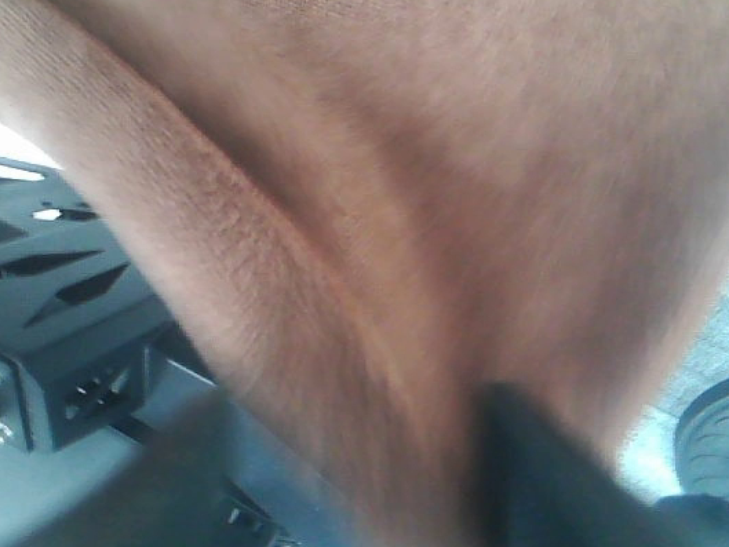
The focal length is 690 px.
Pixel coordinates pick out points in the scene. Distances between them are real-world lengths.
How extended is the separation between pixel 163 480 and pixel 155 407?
1.013ft

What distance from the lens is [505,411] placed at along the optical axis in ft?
0.350

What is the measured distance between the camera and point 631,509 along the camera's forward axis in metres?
0.081

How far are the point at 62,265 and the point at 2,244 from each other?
0.028m

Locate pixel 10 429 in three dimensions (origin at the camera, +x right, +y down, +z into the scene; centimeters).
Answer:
(-15.4, 6.8, 30.2)

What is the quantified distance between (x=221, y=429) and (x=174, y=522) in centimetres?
2.4

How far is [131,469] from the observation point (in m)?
0.089

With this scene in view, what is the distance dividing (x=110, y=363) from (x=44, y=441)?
43 millimetres

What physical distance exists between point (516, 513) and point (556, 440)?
0.012m

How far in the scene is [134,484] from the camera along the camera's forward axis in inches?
3.31

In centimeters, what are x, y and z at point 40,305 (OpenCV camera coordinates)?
(-14.5, 1.4, 30.9)

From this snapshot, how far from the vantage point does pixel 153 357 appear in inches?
13.93

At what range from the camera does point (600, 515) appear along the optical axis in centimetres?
7.9

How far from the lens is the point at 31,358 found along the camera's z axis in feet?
0.920

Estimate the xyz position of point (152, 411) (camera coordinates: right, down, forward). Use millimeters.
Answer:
(-117, 76, 380)

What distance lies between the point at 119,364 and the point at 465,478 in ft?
0.842

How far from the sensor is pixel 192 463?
0.305 ft

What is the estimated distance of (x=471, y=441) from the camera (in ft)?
0.389
